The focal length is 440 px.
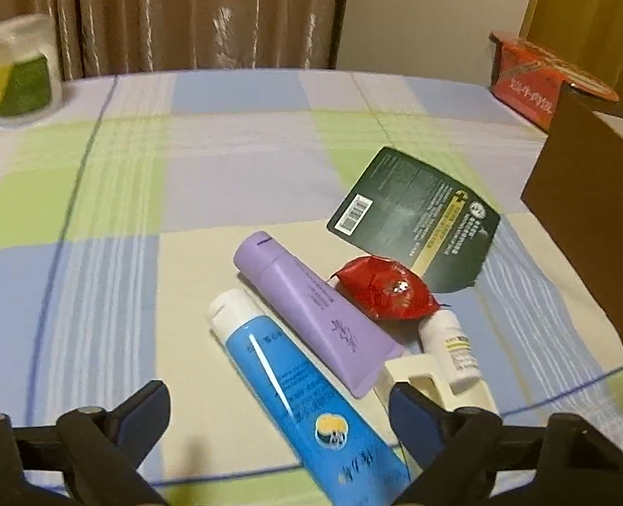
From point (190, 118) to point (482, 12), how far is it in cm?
61.8

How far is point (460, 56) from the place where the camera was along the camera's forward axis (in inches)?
31.61

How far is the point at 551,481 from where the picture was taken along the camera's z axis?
0.203 ft

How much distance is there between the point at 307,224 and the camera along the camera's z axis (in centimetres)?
32.9

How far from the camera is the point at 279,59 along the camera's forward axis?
1.404m

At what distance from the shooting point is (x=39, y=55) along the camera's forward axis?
0.350m

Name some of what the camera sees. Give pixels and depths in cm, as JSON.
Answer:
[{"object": "purple tube", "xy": [312, 312], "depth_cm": 24.9}, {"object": "small white bottle", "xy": [456, 349], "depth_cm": 23.5}, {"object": "red packet", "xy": [383, 289], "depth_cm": 25.9}, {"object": "white clip", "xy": [432, 378], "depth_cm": 22.0}, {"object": "blue tube", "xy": [289, 378], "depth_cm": 21.5}, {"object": "white jar", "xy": [21, 75], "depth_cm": 34.4}]

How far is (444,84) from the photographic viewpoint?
0.592 metres

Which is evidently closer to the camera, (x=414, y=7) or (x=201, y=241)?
(x=201, y=241)

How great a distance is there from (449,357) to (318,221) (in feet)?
0.480

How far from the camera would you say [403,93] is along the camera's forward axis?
0.538 m

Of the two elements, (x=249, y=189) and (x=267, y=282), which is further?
(x=249, y=189)

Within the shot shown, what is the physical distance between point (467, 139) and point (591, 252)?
0.207m

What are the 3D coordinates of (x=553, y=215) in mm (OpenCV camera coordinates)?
(222, -37, 365)

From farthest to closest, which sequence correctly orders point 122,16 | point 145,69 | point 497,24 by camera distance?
point 145,69 > point 122,16 > point 497,24

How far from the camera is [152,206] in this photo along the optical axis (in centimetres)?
31.9

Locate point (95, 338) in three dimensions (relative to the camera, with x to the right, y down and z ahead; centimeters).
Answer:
(-12.5, 4.8, 23.2)

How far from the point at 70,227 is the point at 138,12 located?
1188 mm
